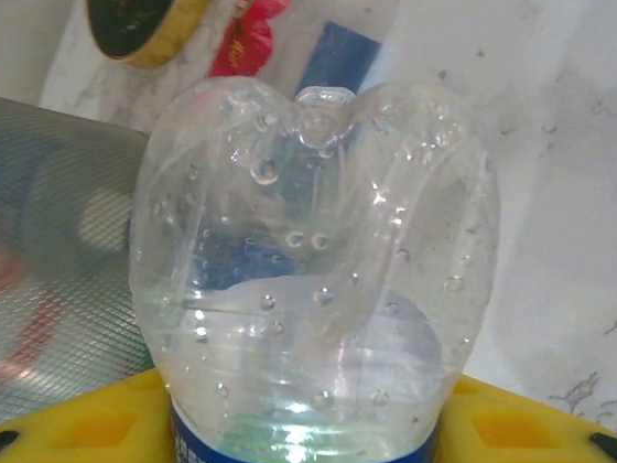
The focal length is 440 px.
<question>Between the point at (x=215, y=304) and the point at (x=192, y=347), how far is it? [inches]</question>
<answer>Roughly 0.3in.</answer>
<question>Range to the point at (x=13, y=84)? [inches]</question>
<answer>Roughly 17.7in.</answer>
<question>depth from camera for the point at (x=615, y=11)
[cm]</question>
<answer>Roughly 13.8cm.</answer>
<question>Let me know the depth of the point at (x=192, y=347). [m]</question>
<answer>Roughly 0.066m.</answer>
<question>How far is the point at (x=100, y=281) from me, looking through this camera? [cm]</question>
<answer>Roughly 20.1cm.</answer>
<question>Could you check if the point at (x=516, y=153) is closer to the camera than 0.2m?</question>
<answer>Yes.</answer>
